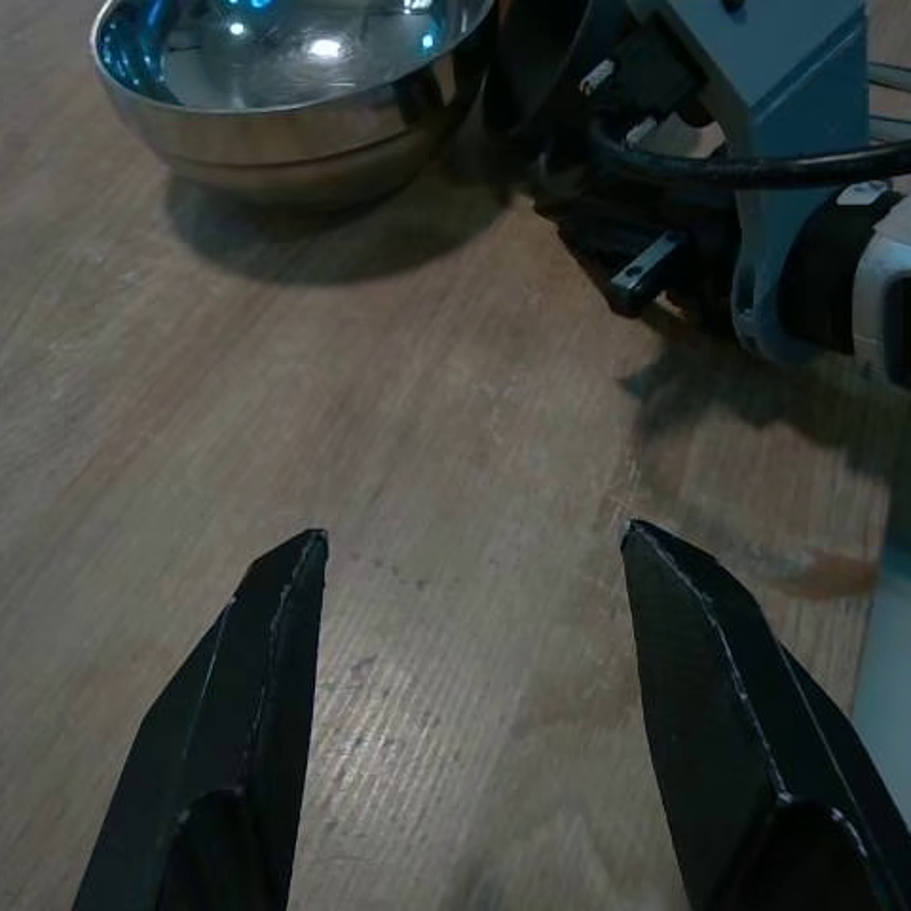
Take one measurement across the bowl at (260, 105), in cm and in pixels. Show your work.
Physical size ≈ 13.8 cm
Endpoints: (114, 105), (467, 105)
Size in the image = 467 − 114 = 353 px
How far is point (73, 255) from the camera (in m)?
0.330
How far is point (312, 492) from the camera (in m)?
0.260
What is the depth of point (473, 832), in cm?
20.1
